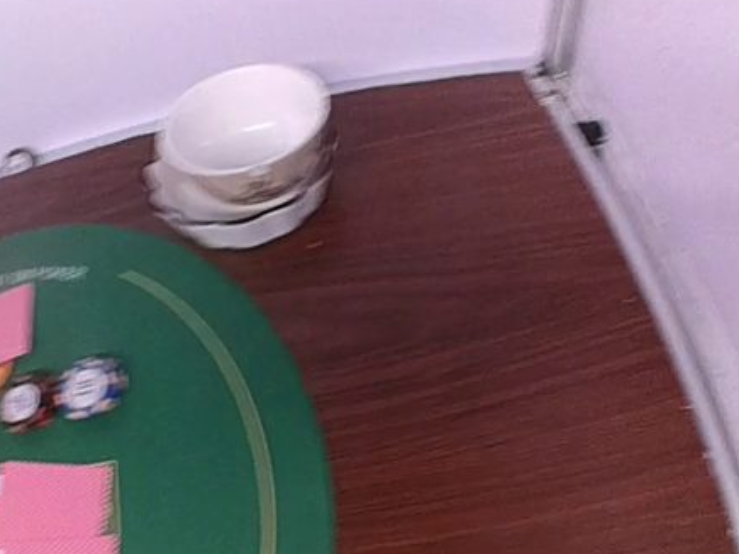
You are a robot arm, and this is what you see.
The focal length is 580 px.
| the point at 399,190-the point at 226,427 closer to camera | point at 226,427 |
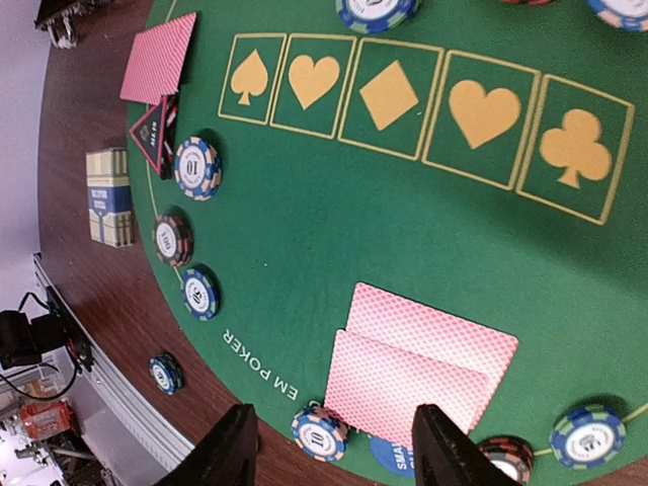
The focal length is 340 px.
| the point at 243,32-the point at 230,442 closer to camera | point at 230,442 |
